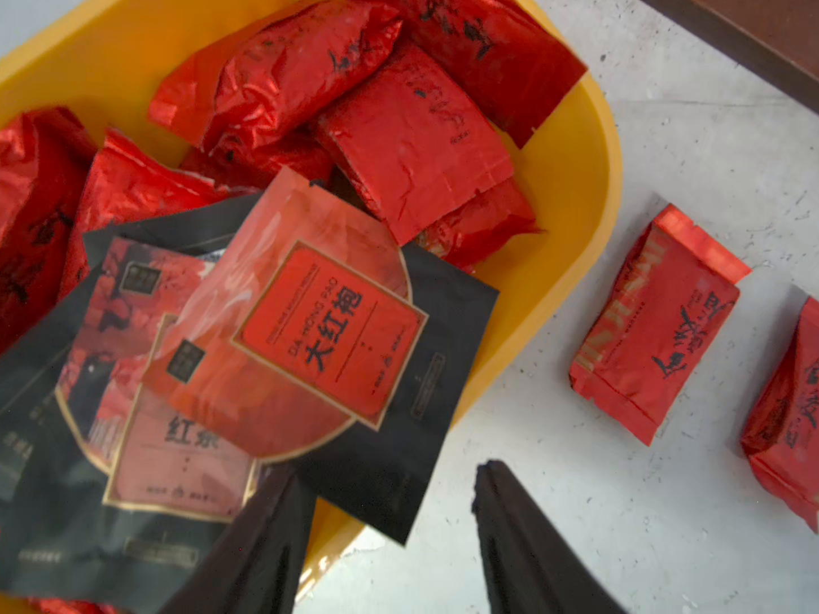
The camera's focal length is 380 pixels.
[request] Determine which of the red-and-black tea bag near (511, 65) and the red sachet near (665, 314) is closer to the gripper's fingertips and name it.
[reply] red-and-black tea bag
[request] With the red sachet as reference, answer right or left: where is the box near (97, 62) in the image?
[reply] left
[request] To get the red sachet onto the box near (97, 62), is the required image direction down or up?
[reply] up
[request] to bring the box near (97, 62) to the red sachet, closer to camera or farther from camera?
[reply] farther
